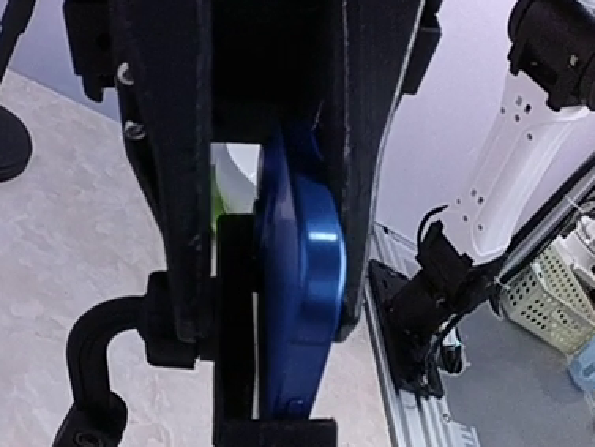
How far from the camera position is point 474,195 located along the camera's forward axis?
52.8 cm

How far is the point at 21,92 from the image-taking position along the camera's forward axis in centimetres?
53.7

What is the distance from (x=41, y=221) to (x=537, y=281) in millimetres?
728

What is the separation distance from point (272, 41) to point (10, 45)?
35.6cm

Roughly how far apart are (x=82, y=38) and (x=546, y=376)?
0.852 m

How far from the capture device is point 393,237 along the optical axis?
32.40 inches

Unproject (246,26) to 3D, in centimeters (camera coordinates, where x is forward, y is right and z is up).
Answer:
(12.0, -1.1, 4.4)

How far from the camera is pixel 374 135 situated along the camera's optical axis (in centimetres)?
10.7

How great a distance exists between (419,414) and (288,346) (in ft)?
1.571

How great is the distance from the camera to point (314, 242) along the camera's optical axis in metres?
0.095

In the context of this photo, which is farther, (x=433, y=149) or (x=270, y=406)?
(x=433, y=149)

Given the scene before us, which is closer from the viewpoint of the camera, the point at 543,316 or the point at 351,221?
the point at 351,221

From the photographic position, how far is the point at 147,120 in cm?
9.8

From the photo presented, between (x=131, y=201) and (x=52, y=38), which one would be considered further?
(x=52, y=38)

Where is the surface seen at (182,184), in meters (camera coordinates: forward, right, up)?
(0.100, -0.021, 0.007)

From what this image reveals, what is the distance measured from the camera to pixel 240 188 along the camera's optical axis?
541 mm

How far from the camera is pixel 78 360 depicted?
6.58 inches
